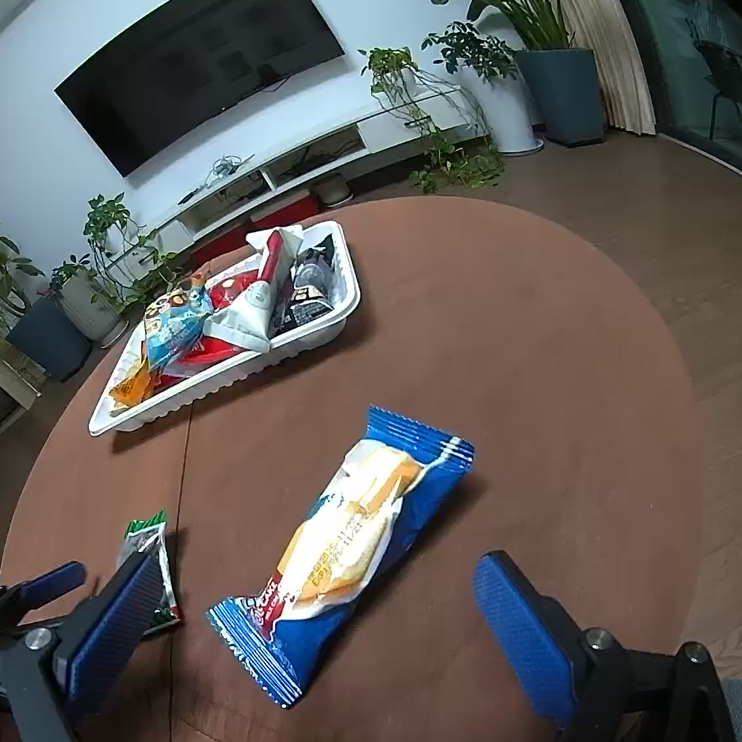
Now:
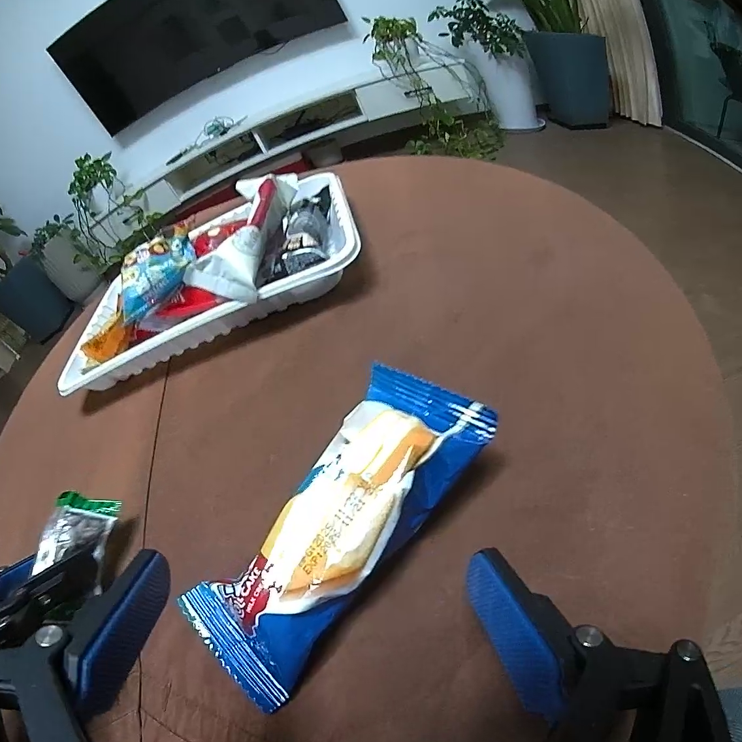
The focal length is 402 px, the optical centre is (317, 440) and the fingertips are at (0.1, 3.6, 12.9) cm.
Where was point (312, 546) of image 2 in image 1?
[319, 562]
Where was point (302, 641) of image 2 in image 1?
[312, 644]
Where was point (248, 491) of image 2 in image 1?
[266, 520]
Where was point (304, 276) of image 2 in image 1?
[311, 326]
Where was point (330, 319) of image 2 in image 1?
[334, 365]
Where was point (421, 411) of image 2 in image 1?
[410, 446]
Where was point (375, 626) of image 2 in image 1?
[375, 631]
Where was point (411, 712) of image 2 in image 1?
[406, 705]
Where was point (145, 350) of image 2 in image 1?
[170, 395]
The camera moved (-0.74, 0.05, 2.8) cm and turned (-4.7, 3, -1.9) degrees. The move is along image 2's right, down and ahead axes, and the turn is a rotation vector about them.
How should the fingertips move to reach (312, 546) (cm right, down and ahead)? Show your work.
Match in image 1: (319, 562)
Lens distortion: too large to triangulate
Depth ≈ 13.0 cm
Right of the camera = (x - centre x) · depth / focal length = (312 - 317) · 13.0 / 402 = -0.2 cm
Down from the camera = (y - centre y) · depth / focal length = (546 - 440) · 13.0 / 402 = 3.4 cm
From the fingertips = (right, down, depth) - fingertips = (-0.2, 3.4, 13.0) - (0.1, 3.6, 12.9) = (-0.3, -0.2, 0.1) cm
Between the fingers? yes
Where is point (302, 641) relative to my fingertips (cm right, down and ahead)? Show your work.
Match in image 1: (312, 644)
Lens distortion: too large to triangulate
Depth ≈ 12.7 cm
Right of the camera ≈ -0.5 cm
Down from the camera ≈ 7.0 cm
From the fingertips = (right, down, depth) - fingertips = (-0.5, 7.0, 12.7) - (0.1, 3.6, 12.9) = (-0.6, 3.4, -0.2) cm
Between the fingers? no
